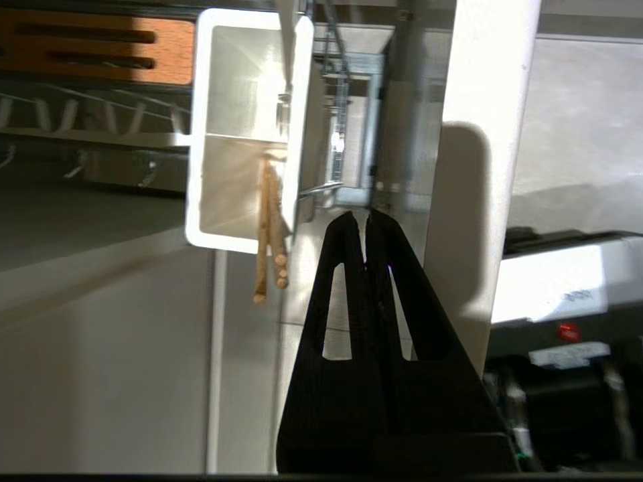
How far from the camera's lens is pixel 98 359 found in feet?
0.982

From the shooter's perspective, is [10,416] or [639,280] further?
[639,280]

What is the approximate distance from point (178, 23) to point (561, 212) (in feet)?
2.544

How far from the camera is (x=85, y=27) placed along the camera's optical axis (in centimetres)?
34.9

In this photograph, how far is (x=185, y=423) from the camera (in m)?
0.439

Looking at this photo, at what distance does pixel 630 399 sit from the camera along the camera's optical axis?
60.5 cm

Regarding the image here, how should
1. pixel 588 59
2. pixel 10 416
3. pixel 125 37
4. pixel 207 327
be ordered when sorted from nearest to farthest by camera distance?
pixel 10 416, pixel 125 37, pixel 207 327, pixel 588 59

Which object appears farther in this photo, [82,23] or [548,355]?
[548,355]

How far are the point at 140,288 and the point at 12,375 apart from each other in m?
0.131

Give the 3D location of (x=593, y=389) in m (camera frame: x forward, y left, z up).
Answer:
(0.608, -0.389, -0.214)

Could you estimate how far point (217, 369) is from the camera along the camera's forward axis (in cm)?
51.2

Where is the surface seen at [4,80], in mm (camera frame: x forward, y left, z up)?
(378, 278, 141)

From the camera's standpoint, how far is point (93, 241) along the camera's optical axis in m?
0.308

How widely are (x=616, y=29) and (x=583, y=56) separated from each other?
0.065m

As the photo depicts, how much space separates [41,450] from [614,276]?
0.646 m

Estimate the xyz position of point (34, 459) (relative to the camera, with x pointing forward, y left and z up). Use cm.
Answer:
(24.3, 16.4, -12.5)

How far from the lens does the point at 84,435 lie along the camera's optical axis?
11.22 inches

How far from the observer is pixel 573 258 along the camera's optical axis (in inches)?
22.47

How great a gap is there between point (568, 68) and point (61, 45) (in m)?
0.810

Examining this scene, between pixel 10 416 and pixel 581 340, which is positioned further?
pixel 581 340

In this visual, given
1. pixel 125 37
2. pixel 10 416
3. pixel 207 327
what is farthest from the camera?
pixel 207 327

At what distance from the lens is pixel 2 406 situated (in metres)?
0.222

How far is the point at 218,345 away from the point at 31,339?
0.286 m
